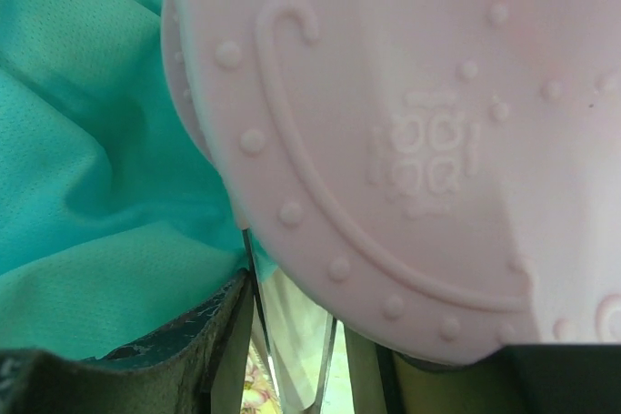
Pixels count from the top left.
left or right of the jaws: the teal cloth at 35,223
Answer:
Going by the photo, left.
